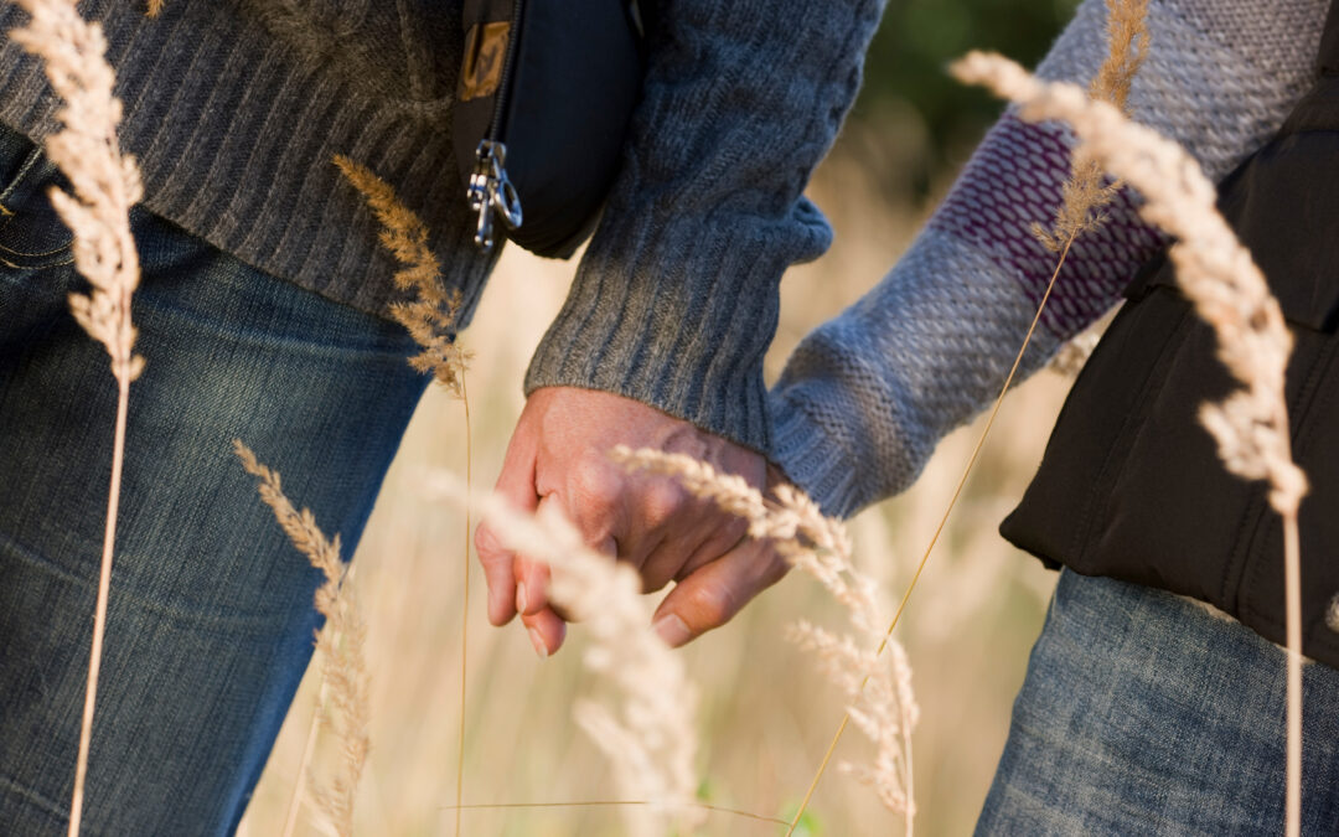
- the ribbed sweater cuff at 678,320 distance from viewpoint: 682 millimetres
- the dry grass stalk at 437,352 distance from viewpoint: 646 millimetres
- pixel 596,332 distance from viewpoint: 683 millimetres
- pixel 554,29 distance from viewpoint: 602 millimetres
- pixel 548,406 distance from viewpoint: 683 millimetres
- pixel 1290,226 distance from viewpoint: 552 millimetres
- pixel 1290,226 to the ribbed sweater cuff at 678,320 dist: 228 millimetres
